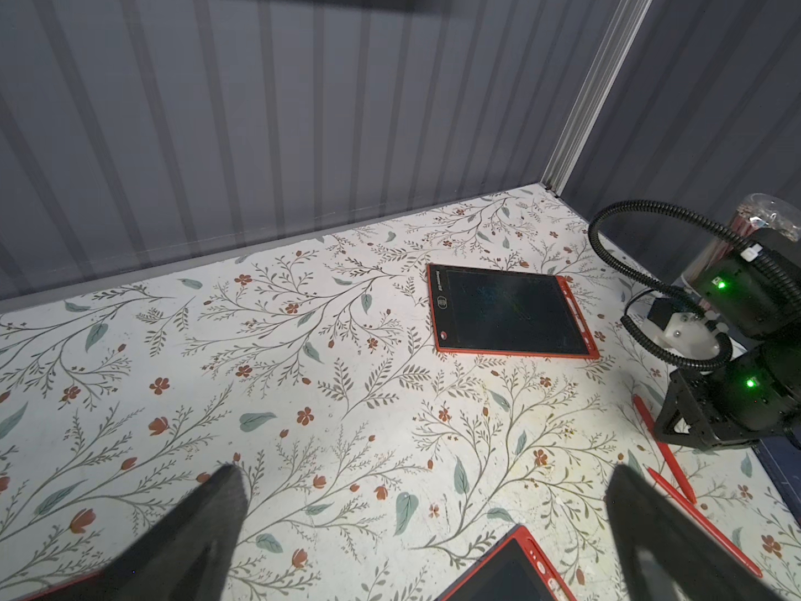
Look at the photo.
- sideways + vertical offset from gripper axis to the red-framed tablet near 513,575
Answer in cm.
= right 7.5, down 26.1
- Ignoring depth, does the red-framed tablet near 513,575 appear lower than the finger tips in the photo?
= yes
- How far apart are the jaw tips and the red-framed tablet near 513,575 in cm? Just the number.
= 29.1
